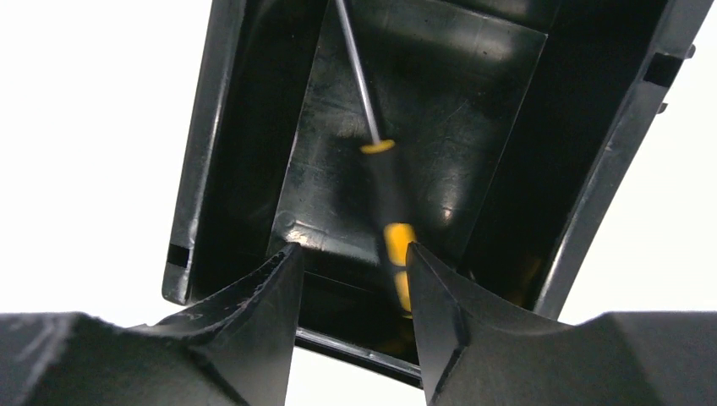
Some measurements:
Ignoring sideways offset, the screwdriver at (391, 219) is ahead of the fingertips along the approach axis by 2.8 cm.
The screwdriver is positioned to the gripper's right.
